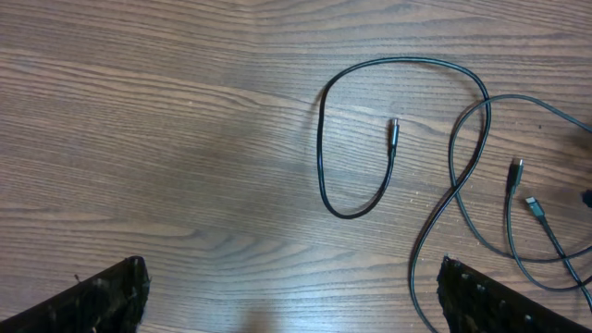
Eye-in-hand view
Relative to my fingers, the metal-tipped plug at x=394, y=129 is on my right.
In the pointing direction, the distance still to close between the jaws and the metal-tipped plug at x=394, y=129 is 9.7 inches.
